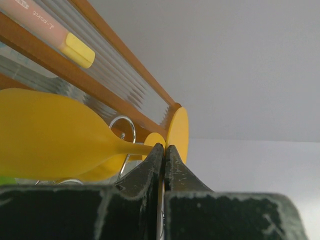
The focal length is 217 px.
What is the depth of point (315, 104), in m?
0.603
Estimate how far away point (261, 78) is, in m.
0.548
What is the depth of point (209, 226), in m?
0.030
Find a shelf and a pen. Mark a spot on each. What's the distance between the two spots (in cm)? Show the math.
Shelf: pixel (24, 50), depth ≈ 18.6 cm
Pen: pixel (39, 20), depth ≈ 19.0 cm
Gap in the image plane ≈ 3.0 cm
Depth gap = 19.0 - 18.6 = 0.4 cm
Distance = √(gap in the image plane² + depth gap²) = √(3.0² + 0.4²) = 3.0 cm
